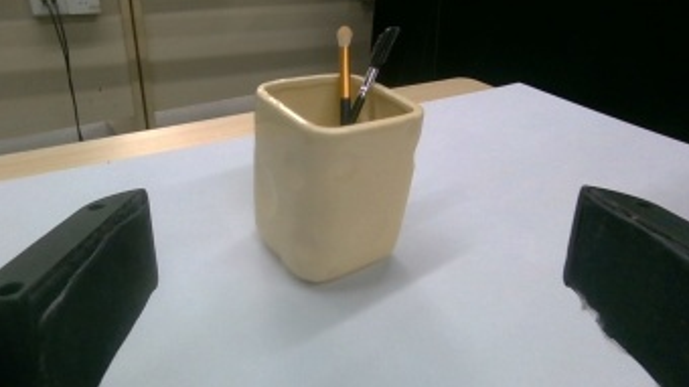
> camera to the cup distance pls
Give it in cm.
Approximately 23.2 cm
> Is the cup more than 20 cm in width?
No
